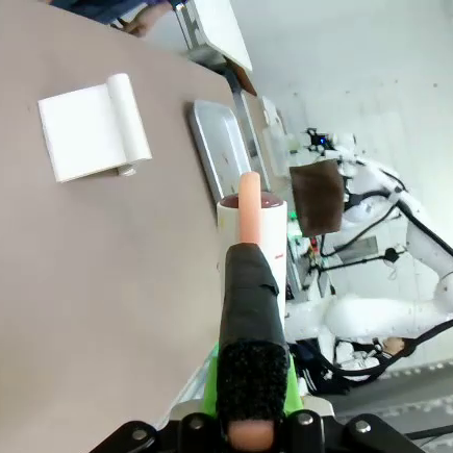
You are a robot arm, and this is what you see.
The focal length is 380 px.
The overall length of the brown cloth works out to 16.1 centimetres.
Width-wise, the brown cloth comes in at 11.4 centimetres.
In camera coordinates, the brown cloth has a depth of 82.8 centimetres.
